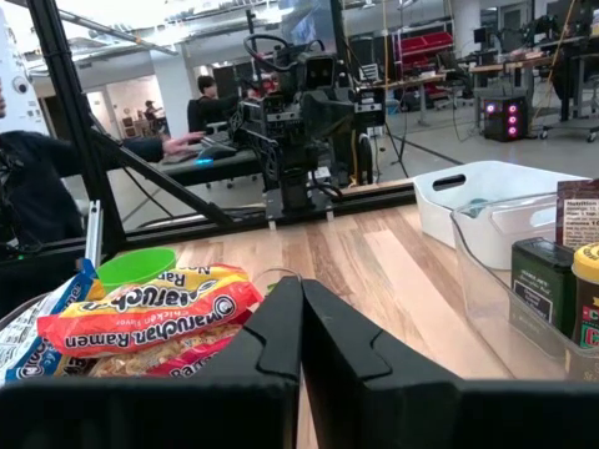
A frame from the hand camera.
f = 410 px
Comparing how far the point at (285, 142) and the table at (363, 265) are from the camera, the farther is the point at (285, 142).
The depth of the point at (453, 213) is 40.8 cm.
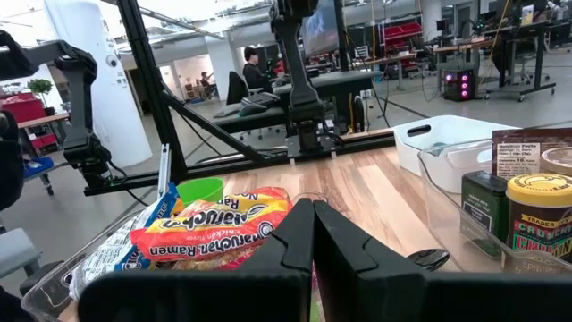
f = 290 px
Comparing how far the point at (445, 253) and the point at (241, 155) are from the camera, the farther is the point at (241, 155).
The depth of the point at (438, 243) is 37.2 cm.
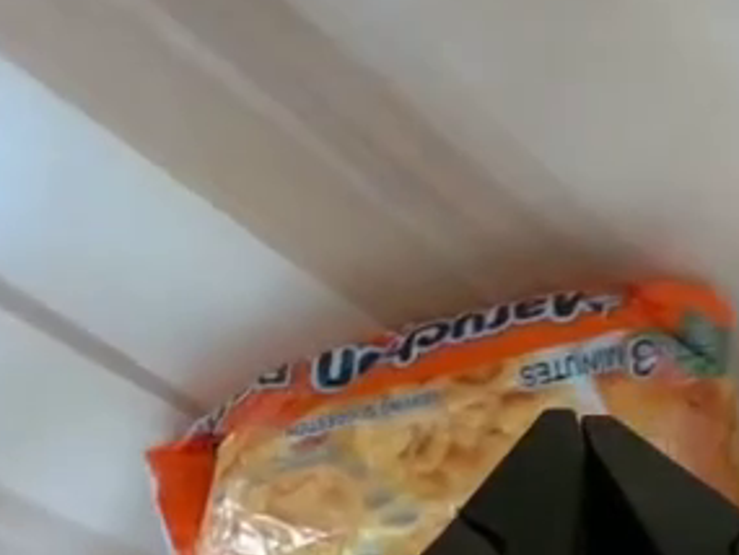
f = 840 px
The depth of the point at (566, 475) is 8.1 cm.
